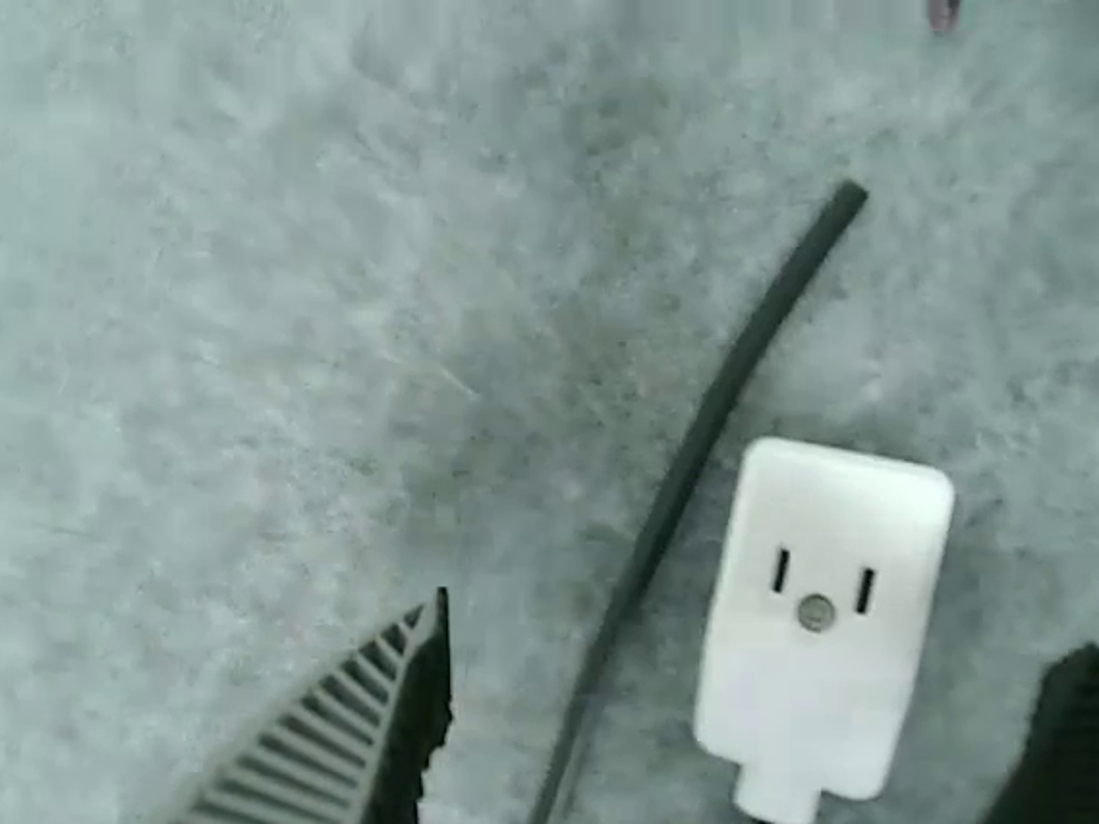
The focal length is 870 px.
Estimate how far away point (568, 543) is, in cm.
16.5
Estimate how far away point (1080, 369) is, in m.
0.14
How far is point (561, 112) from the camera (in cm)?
17.4
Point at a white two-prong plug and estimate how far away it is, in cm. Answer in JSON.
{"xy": [837, 535], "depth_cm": 13.1}
